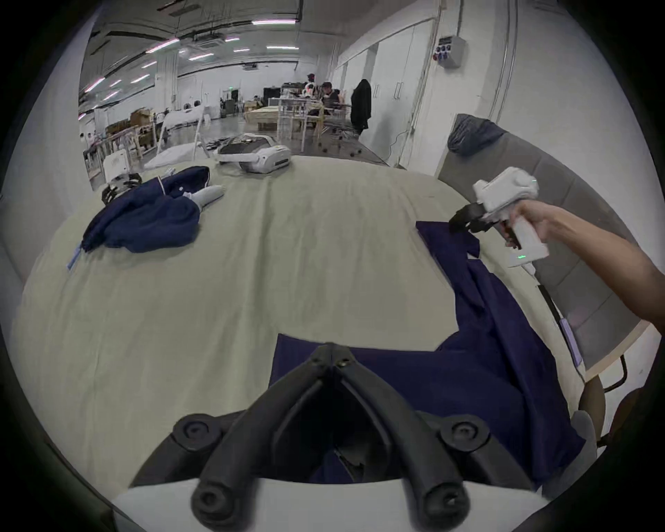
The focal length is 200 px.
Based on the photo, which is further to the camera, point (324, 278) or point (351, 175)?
point (351, 175)

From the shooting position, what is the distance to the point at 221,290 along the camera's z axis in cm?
24.5

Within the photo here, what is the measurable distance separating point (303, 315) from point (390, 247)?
219 mm

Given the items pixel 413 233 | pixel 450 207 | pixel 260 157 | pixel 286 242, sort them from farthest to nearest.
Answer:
pixel 450 207 → pixel 260 157 → pixel 413 233 → pixel 286 242

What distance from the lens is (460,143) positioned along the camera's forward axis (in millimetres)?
623

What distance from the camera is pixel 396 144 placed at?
7.416 ft

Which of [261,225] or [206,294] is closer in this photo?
[206,294]

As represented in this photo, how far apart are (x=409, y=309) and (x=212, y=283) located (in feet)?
0.952

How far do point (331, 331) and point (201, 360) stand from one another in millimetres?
162

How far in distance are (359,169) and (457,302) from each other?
0.610 metres

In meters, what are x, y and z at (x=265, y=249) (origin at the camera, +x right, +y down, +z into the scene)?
(-0.112, -0.028, 0.313)

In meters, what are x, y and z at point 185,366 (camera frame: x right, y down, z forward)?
(-0.168, 0.114, 0.165)

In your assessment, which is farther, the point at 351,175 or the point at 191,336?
the point at 351,175

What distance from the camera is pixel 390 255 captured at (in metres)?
0.353

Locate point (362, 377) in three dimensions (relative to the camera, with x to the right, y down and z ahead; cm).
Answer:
(1.3, 5.0, 8.0)

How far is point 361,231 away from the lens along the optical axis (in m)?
0.391

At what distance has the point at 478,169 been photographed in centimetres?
62.2

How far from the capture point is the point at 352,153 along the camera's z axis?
103.22 inches

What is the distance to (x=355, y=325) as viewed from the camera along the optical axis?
244mm

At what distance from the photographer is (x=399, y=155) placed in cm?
225.3

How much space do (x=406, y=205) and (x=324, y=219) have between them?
0.267 meters

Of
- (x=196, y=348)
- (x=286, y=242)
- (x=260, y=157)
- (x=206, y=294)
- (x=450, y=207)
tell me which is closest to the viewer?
(x=196, y=348)

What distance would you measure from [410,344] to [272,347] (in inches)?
6.85
